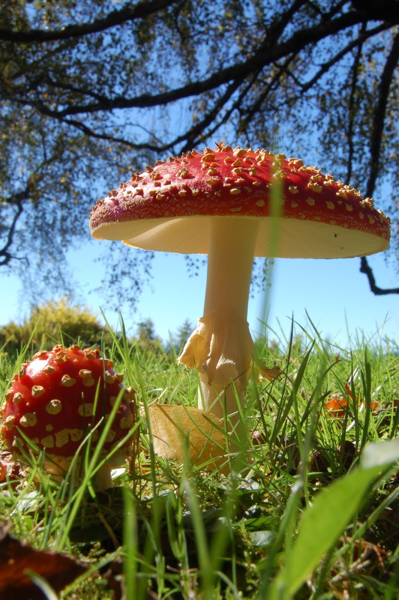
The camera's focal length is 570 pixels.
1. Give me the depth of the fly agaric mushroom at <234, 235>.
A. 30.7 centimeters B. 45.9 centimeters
A
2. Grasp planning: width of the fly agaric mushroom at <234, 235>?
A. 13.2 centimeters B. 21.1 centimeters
A
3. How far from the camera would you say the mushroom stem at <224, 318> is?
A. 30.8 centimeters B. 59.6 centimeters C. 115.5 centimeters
A
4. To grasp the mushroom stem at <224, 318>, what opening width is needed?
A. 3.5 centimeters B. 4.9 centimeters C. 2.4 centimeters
C
